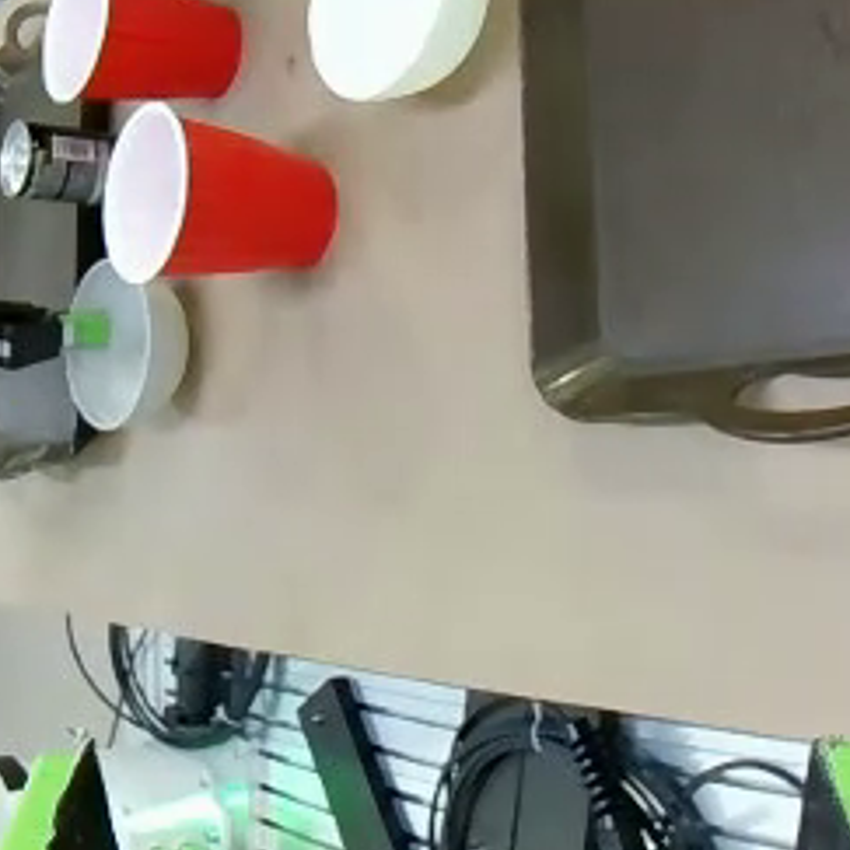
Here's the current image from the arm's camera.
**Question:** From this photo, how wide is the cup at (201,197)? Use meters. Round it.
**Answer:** about 0.08 m

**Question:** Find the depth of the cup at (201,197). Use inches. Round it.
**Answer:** about 25 in

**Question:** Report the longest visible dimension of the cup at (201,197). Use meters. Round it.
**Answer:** about 0.13 m

